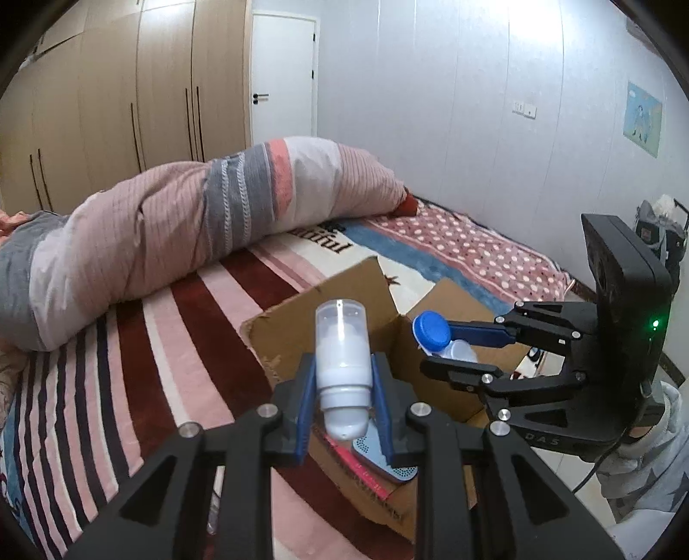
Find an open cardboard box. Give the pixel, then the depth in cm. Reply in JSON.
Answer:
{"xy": [297, 331], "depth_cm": 21.7}

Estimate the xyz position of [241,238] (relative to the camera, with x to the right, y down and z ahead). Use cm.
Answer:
(-21.6, -11.2, 52.4)

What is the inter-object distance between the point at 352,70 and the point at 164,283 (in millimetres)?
2613

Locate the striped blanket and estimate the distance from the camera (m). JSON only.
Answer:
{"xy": [128, 366], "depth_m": 0.331}

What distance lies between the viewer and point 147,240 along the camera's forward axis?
1.308 ft

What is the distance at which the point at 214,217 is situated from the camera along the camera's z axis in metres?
0.463

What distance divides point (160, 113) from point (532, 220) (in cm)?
271.6

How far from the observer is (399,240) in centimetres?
63.0

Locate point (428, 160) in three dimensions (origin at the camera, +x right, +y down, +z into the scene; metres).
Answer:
(0.706, -1.083, 1.923)

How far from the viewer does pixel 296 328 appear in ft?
0.709

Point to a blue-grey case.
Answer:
(383, 463)

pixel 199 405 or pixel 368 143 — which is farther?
pixel 368 143

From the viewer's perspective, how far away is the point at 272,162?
1.636ft

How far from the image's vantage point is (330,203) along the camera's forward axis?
613mm

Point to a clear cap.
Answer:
[342,366]

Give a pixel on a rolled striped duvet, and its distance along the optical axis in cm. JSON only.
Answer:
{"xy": [193, 215], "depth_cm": 44.0}

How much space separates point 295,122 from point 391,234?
2.562 m

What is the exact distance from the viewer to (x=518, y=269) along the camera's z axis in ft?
1.803

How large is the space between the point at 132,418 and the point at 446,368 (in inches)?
16.22

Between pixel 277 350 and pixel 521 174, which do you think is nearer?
pixel 277 350

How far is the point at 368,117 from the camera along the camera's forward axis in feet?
6.919

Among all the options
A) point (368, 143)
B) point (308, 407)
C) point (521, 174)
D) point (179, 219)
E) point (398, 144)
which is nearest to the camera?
point (308, 407)
